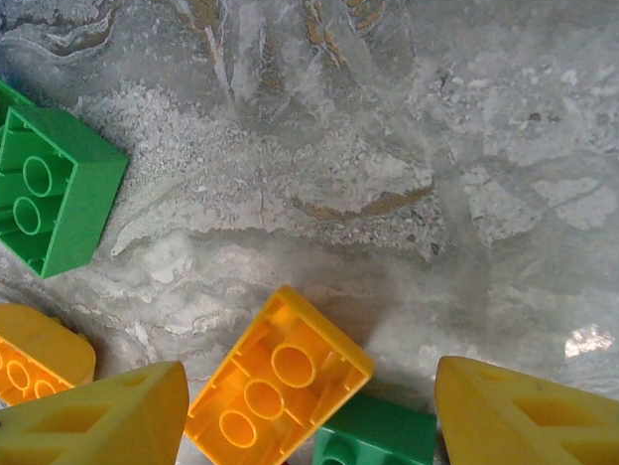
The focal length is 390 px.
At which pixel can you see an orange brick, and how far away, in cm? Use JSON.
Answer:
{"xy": [277, 381], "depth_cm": 10.8}

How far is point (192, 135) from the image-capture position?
0.405 ft

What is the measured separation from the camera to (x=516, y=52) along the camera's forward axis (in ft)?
0.29

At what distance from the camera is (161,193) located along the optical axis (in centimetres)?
13.3

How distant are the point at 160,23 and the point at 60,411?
109mm

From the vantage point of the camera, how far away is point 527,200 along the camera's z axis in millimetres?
93

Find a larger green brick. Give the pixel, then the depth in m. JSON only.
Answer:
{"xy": [49, 187], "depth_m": 0.125}

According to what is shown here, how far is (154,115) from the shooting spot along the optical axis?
127 mm

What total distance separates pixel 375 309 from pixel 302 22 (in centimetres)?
8.2

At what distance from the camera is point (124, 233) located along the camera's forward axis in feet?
0.47

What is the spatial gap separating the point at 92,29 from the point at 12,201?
66 millimetres

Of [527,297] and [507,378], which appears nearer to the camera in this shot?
[507,378]

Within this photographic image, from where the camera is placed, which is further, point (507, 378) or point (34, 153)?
point (34, 153)

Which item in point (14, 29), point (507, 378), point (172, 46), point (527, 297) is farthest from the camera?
point (14, 29)

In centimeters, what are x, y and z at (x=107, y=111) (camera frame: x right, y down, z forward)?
(-7.1, -4.2, 13.4)

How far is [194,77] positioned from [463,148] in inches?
3.21

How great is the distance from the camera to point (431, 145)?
98mm

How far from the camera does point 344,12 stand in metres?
0.10

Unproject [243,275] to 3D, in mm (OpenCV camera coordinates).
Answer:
(-22, 14, 128)
